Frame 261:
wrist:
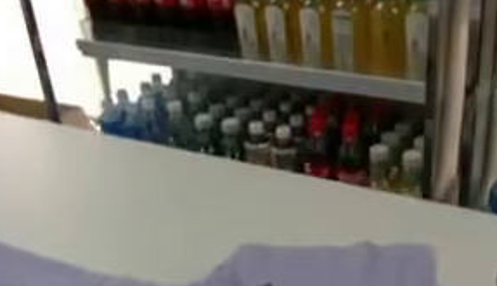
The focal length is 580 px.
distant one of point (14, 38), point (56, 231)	Point (14, 38).
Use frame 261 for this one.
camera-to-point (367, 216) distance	1.6 ft.
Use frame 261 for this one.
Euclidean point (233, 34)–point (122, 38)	1.0 ft.
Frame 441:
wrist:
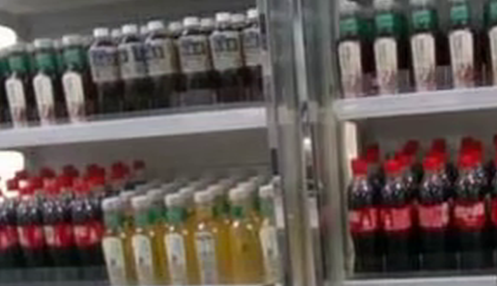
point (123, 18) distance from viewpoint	5.4 ft.
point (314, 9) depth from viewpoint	3.6 ft.
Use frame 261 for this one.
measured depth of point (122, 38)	4.6 ft.
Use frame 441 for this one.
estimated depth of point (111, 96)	4.4 ft.
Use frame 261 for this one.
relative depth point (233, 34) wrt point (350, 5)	0.6 ft.
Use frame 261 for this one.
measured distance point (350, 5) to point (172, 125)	1.8 ft.
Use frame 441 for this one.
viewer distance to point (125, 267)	4.3 ft.
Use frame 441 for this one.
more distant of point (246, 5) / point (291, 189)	Point (246, 5).
